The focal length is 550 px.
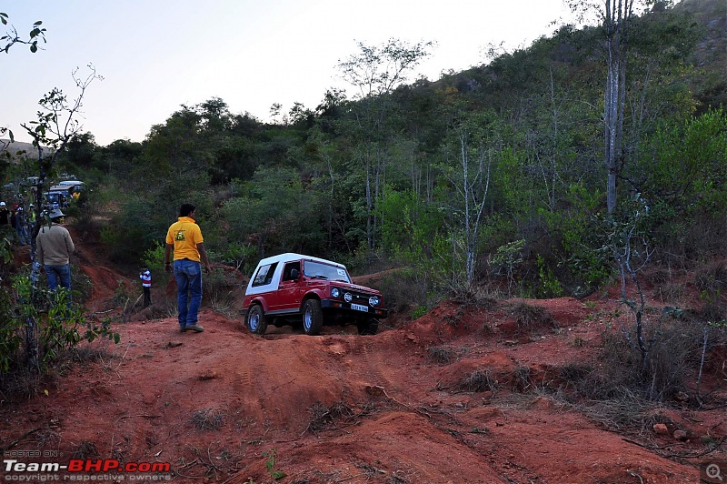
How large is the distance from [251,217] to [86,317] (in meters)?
22.1

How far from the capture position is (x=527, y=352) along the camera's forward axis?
23.9 ft

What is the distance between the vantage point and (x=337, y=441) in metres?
4.75

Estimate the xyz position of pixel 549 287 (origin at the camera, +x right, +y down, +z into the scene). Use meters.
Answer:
(4.37, 1.08, 12.98)

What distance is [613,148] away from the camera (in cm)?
1516

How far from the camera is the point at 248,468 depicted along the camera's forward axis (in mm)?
4422

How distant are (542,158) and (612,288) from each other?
7.67 metres

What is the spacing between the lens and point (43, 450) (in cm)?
436

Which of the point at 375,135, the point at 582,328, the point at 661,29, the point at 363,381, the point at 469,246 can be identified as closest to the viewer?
the point at 363,381

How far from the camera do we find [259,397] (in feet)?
19.2

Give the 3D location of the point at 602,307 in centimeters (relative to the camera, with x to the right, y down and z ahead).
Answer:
(383, 106, 887)

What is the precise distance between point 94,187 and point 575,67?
3773 centimetres

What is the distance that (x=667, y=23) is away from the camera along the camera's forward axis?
680 inches

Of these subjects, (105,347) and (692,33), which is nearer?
(105,347)

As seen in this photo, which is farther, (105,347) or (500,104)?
(500,104)

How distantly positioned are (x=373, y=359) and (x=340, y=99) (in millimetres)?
21779

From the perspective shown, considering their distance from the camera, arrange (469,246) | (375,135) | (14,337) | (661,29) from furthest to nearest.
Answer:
(375,135), (661,29), (469,246), (14,337)

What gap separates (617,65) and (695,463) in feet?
46.9

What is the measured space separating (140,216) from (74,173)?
13.0 m

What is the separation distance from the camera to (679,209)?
13703 millimetres

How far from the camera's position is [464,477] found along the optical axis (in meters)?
4.11

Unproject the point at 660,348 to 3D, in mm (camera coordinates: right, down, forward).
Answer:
(3165, 1139, 5895)

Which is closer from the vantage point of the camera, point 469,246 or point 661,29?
point 469,246
